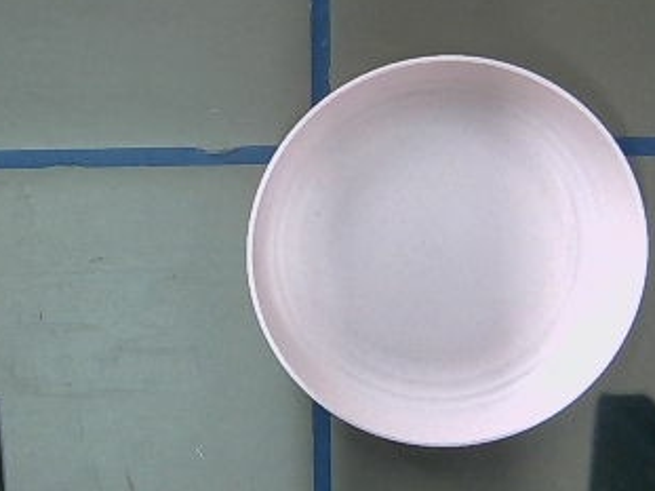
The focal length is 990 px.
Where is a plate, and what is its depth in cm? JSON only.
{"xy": [447, 222], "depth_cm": 51.1}
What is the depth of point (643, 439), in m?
0.13
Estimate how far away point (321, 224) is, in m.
0.51
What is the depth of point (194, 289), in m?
0.53
